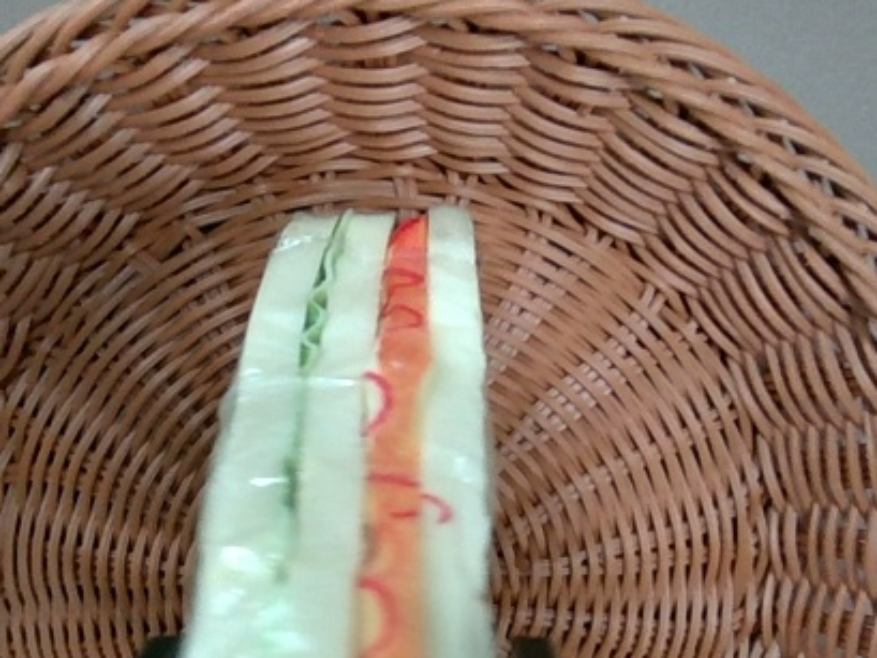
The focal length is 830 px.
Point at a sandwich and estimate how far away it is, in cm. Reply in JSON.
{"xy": [346, 566], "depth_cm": 13.2}
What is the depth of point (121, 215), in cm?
20.8
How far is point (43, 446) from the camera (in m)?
0.227
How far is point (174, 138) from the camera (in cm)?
19.2
